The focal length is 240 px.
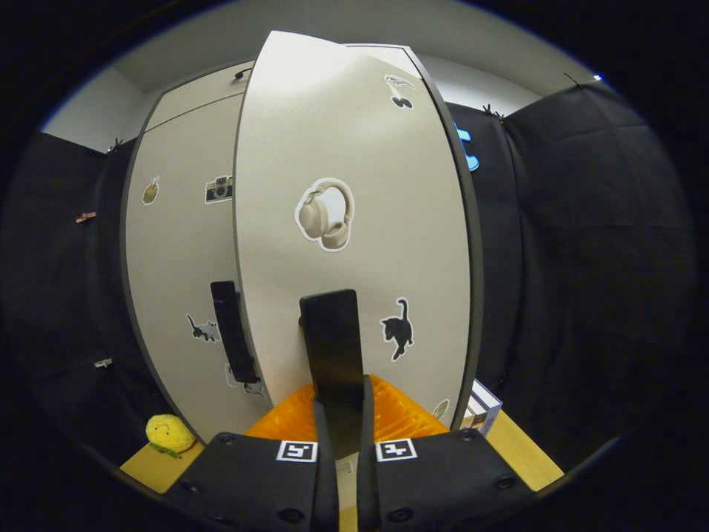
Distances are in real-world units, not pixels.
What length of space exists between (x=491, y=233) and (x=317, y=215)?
2.587ft

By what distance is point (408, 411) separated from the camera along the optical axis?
9.0 cm

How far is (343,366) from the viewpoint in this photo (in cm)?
11.4

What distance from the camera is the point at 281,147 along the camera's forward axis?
0.345ft

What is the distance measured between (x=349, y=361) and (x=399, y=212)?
0.328 ft

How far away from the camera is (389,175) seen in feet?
0.43

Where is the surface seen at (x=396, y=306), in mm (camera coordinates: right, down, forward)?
(26, 27, 138)

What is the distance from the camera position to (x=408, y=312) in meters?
0.14

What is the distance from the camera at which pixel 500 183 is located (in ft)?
2.30

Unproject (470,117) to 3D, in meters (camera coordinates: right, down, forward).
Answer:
(0.472, -0.679, 0.688)

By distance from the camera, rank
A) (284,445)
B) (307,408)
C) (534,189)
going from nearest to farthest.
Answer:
(284,445) → (307,408) → (534,189)

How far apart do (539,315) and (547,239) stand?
1.007ft

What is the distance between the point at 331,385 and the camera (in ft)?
0.36

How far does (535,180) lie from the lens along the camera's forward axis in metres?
0.61

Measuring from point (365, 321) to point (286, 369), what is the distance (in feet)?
0.17

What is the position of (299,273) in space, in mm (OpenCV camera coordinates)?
(-27, 4, 112)

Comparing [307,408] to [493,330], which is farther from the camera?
[493,330]

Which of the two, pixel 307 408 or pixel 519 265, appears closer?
pixel 307 408

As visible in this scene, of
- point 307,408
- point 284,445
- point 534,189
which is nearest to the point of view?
point 284,445

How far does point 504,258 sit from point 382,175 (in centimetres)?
78.4

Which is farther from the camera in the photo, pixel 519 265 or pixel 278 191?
pixel 519 265

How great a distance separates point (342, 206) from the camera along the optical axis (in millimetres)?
121
